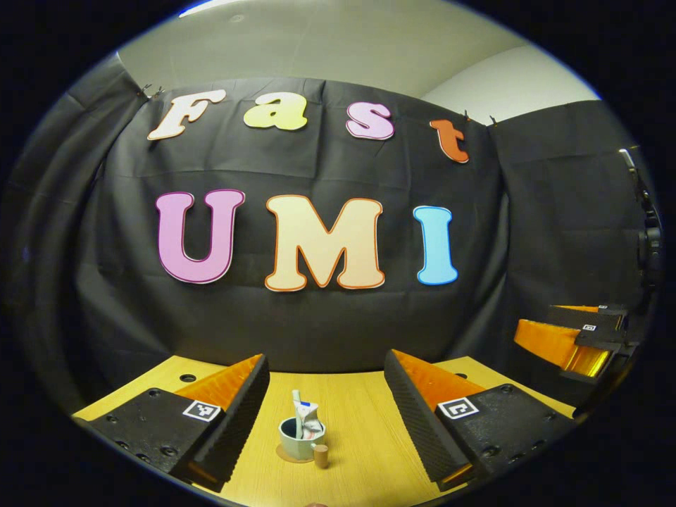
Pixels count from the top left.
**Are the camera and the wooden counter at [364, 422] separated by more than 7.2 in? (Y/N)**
Y

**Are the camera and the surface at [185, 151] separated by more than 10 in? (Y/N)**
Y

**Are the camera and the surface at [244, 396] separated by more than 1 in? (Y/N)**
Y

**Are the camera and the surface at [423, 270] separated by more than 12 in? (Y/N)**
Y

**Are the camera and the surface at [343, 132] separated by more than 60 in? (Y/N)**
N

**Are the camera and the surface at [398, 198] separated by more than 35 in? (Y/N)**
N

